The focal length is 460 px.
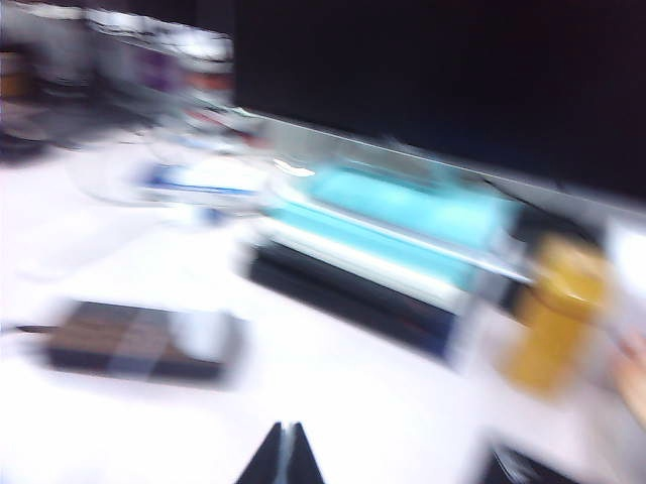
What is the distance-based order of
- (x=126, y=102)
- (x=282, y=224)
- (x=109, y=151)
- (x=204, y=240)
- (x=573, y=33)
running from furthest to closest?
(x=126, y=102)
(x=109, y=151)
(x=204, y=240)
(x=282, y=224)
(x=573, y=33)

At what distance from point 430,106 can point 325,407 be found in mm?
316

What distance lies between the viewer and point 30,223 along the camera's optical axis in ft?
2.205

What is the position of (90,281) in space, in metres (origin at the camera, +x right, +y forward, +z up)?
(-0.295, 0.571, -0.051)

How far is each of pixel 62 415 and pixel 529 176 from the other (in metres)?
0.492

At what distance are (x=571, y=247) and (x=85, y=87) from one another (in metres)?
1.060

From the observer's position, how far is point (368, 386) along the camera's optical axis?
457 mm

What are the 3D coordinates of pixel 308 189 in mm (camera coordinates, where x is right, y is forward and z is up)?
(-26, 584, 66)

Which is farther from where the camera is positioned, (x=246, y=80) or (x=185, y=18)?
(x=185, y=18)

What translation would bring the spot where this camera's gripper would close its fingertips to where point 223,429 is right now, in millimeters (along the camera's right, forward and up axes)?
(-85, 317, -132)

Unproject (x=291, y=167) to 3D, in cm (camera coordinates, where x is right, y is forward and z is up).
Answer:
(-7.0, 85.3, 13.5)

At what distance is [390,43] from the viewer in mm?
461

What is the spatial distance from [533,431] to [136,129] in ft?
2.982

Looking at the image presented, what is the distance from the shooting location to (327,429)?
1.367ft

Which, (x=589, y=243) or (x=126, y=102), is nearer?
(x=589, y=243)

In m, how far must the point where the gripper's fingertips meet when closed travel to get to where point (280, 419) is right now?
0.352

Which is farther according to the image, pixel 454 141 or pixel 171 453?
pixel 454 141

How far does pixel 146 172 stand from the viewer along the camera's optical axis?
30.19 inches

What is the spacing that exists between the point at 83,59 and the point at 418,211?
0.892m

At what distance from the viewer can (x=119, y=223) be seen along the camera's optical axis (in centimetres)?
68.1

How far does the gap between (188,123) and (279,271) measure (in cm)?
56.6

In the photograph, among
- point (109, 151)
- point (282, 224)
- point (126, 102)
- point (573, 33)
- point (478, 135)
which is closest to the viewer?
point (573, 33)

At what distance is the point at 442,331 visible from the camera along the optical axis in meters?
0.473

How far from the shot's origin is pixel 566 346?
40.5cm

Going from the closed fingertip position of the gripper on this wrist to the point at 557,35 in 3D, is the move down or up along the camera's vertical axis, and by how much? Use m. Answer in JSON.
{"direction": "up", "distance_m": 0.208}

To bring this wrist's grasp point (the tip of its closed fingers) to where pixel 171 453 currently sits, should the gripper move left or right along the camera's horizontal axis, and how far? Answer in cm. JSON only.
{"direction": "left", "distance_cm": 12.5}

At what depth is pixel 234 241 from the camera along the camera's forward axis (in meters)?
0.655
